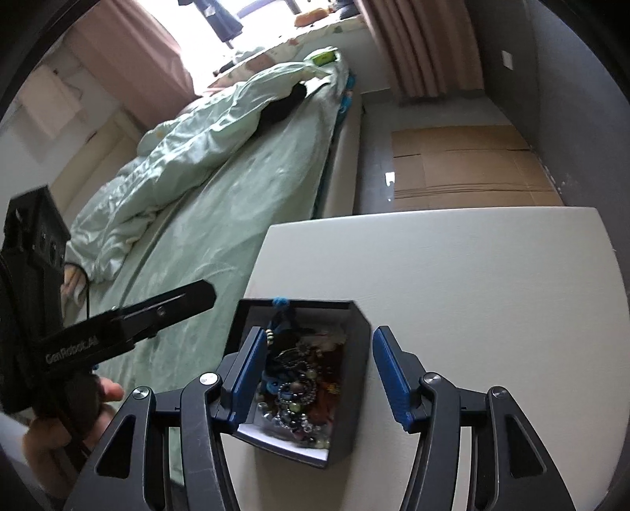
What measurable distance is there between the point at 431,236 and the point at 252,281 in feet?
0.680

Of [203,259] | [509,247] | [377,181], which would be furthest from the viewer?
[377,181]

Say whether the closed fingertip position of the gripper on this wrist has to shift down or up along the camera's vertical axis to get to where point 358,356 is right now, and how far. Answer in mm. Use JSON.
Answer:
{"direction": "down", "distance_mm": 24}

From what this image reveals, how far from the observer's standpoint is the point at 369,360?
0.188 metres

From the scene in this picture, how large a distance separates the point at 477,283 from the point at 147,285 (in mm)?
552

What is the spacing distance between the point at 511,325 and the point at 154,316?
240mm

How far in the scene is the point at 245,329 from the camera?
0.657ft

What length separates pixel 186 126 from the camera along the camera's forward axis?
849mm

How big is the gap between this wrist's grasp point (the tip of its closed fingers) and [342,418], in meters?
0.059

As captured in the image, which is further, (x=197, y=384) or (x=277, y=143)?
(x=277, y=143)

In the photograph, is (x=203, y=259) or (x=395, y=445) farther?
(x=203, y=259)

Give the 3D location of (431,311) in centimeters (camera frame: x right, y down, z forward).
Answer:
(9.4, 3.4, 18.4)

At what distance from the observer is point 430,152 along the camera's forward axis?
0.882 m

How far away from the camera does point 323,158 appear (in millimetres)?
544

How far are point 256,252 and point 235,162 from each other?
324 millimetres

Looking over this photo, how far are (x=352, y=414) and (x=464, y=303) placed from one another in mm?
126

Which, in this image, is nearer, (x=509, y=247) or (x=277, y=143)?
(x=509, y=247)

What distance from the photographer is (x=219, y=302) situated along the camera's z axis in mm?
302

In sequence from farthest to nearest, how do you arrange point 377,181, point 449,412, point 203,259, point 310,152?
1. point 377,181
2. point 310,152
3. point 203,259
4. point 449,412

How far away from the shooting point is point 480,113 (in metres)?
0.877

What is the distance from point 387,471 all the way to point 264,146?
1.978ft

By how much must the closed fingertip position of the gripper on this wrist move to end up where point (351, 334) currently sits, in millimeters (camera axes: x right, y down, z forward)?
(20, 4, 21)

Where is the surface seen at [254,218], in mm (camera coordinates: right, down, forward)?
(-99, -82, 363)

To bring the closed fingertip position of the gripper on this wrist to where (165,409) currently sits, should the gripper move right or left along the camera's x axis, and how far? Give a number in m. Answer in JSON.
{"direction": "left", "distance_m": 0.051}

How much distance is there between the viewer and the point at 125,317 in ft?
0.266

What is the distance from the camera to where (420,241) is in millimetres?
220

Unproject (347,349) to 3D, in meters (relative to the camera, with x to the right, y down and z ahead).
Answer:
(0.018, 0.048, 0.143)
